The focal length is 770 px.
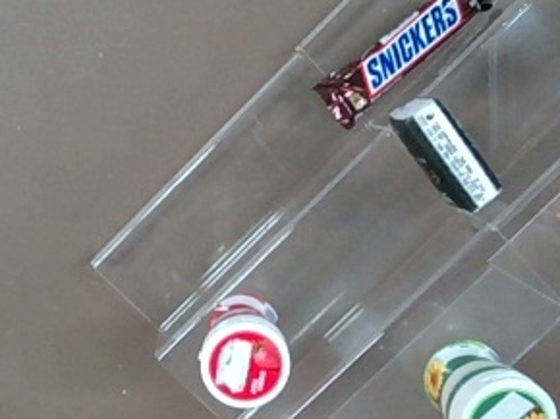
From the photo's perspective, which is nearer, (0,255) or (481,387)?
(481,387)

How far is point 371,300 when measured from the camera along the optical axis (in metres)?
0.61

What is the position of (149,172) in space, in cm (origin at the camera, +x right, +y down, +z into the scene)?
(-10.1, -2.8, 59.5)

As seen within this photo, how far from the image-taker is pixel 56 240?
0.60 meters

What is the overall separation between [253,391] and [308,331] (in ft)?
0.66

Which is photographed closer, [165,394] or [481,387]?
[481,387]

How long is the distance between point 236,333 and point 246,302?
0.06 metres

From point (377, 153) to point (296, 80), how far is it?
83mm

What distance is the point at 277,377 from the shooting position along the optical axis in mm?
413

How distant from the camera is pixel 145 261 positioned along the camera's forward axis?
0.60 meters

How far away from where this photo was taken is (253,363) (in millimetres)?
409

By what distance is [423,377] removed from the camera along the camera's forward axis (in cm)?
48.9

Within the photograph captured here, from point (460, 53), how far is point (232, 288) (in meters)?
0.24

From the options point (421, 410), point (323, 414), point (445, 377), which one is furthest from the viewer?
point (323, 414)

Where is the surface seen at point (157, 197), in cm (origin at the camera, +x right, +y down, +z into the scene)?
(-9.5, -0.9, 59.3)

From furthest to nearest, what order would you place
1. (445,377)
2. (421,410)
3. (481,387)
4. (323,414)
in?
(323,414)
(421,410)
(445,377)
(481,387)

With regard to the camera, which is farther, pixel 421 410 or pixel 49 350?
pixel 49 350

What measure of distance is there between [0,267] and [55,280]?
4.3 cm

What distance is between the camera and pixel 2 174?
23.12 inches

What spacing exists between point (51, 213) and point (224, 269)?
142mm

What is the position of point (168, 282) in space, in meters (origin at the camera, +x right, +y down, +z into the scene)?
(-0.088, 0.058, 0.603)

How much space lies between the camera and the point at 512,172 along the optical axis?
599 mm

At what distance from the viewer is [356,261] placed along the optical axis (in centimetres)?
60.9
